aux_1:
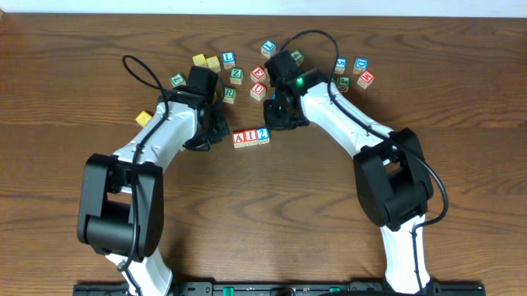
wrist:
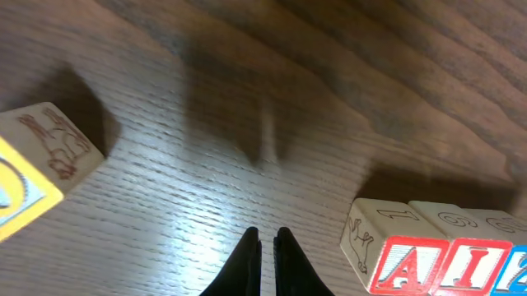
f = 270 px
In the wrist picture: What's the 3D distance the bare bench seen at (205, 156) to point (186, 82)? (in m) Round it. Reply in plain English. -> ~0.03 m
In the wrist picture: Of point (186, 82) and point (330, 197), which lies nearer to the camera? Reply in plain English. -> point (186, 82)
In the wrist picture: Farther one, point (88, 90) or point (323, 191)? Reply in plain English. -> Point (323, 191) is further away.
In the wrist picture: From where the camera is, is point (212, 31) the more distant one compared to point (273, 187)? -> no
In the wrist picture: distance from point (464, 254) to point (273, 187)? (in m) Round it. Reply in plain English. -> About 0.08 m.
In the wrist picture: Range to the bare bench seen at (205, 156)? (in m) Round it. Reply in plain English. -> Around 0.11 m.
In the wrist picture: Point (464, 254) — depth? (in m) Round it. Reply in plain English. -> Somewhere near 0.11 m.
